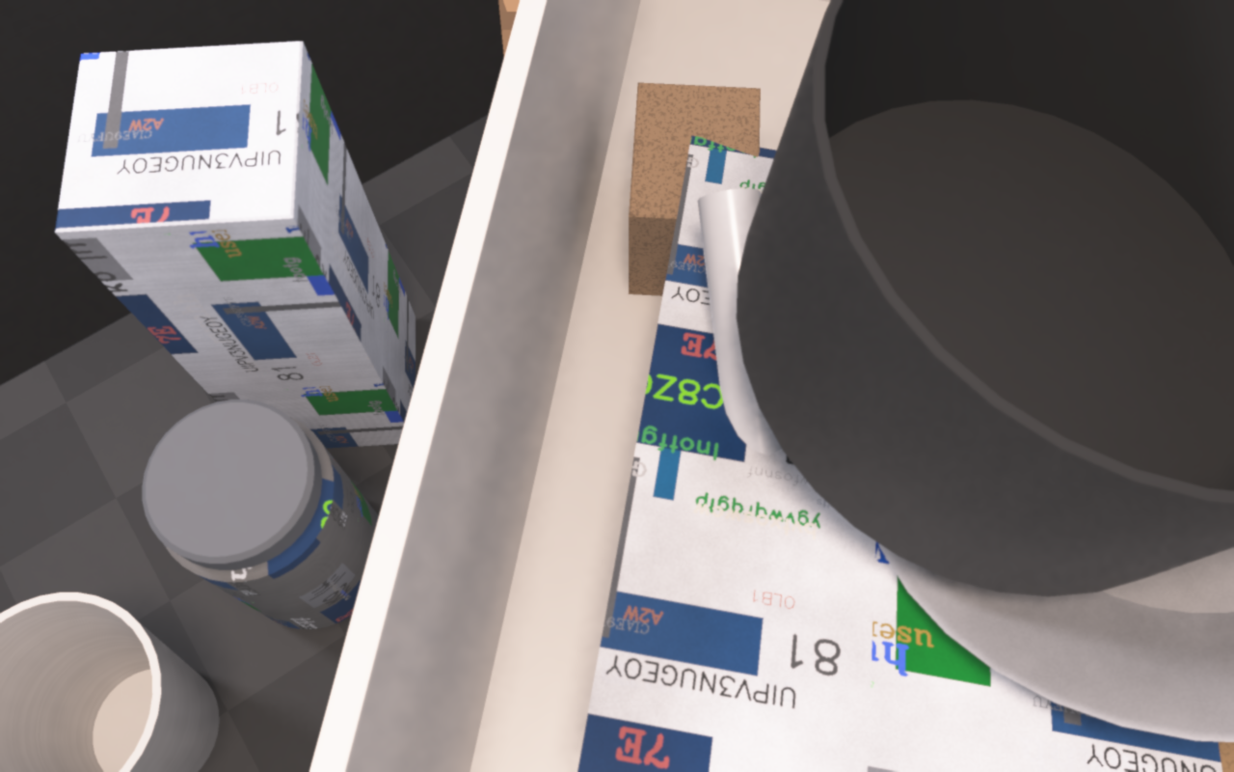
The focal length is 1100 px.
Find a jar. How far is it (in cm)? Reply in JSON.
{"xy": [260, 512], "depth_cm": 39.4}
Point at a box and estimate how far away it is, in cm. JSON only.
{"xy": [241, 233], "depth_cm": 34.8}
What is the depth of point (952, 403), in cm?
26.3
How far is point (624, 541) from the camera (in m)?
0.39
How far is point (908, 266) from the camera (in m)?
0.39
